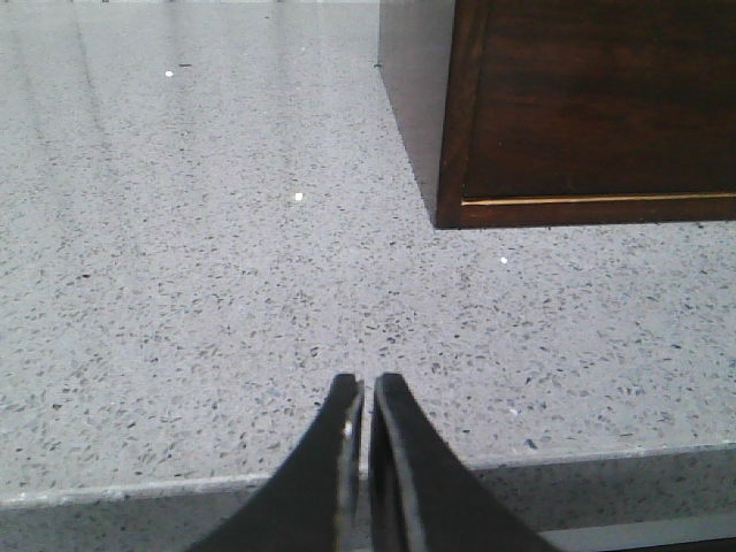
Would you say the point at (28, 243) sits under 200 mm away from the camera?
no
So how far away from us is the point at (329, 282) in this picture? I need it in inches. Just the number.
8.8
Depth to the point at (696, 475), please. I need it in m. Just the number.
0.167
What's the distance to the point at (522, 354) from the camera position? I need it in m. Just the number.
0.193
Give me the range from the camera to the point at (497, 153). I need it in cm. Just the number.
23.9
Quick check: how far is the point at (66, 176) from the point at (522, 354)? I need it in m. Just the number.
0.243
